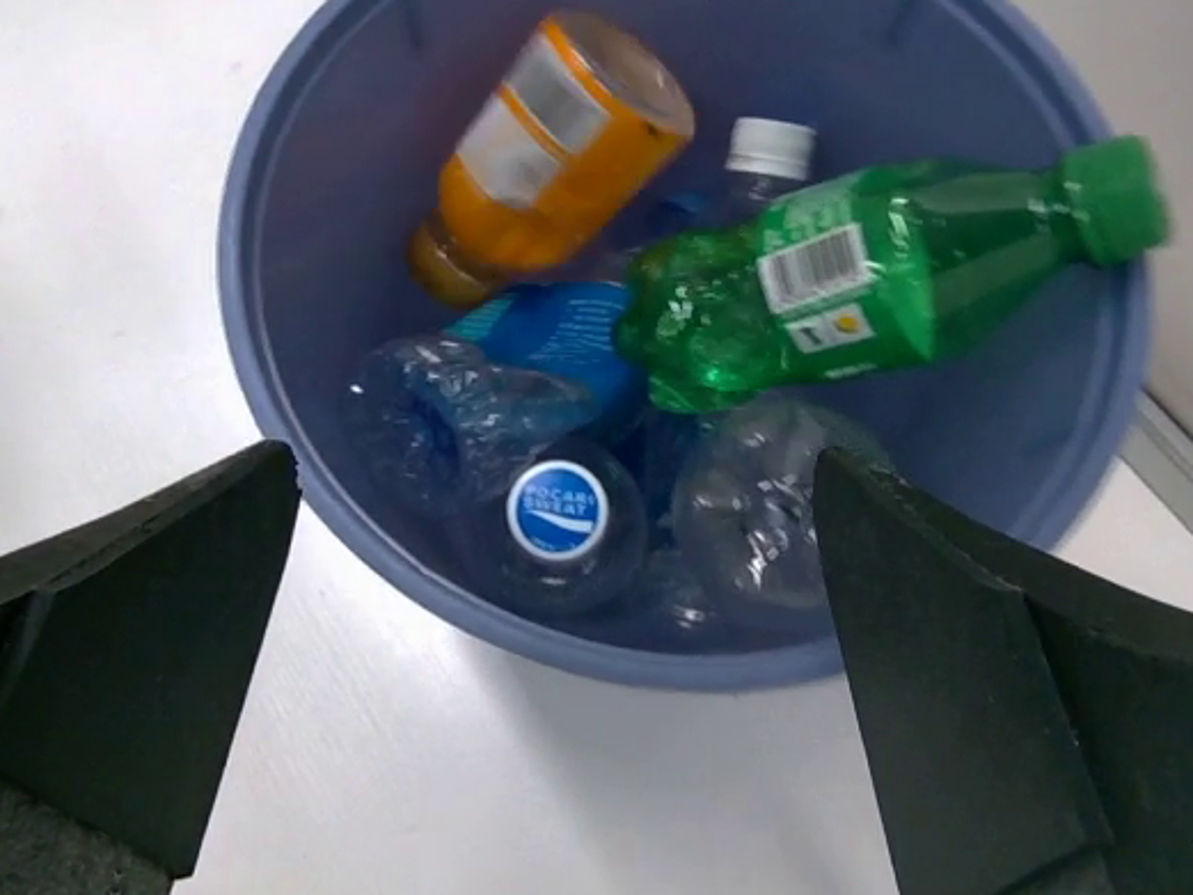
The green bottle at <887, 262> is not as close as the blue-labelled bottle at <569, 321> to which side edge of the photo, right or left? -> Left.
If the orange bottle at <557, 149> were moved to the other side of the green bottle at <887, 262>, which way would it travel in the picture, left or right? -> Right.
